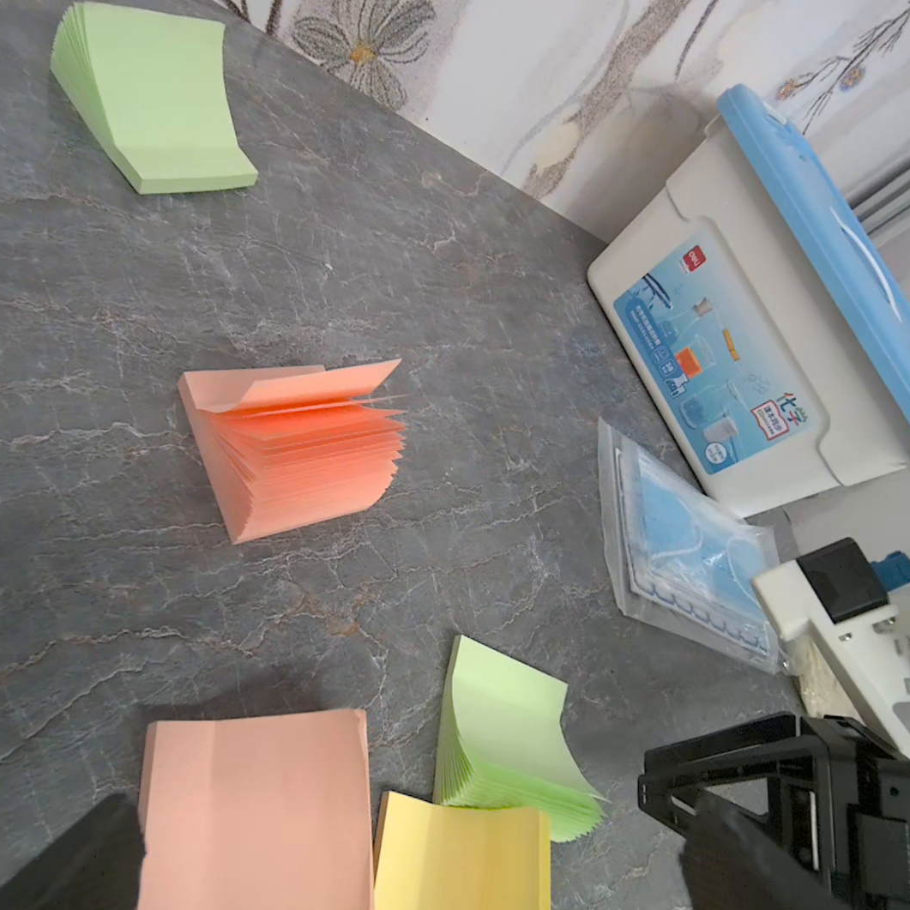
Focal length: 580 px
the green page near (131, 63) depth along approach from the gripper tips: 28.1 centimetres
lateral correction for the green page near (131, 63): Left
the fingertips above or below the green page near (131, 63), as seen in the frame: Below
